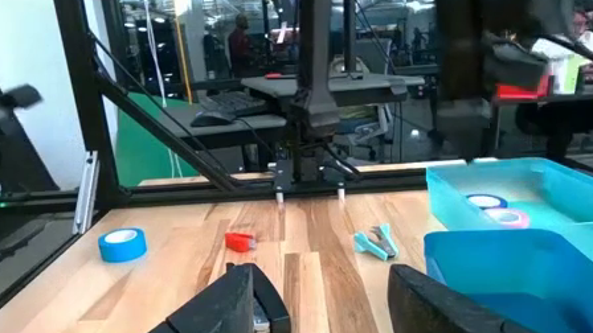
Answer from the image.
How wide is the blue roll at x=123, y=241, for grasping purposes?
I'd estimate 2.3in.

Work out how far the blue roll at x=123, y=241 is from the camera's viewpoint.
22.1in.

